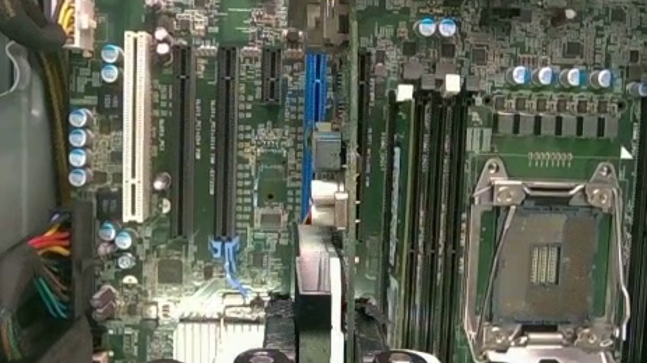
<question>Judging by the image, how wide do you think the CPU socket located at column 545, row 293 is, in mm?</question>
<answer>Approximately 79mm.</answer>
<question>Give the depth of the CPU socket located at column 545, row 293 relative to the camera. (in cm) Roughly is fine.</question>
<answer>Approximately 27cm.</answer>
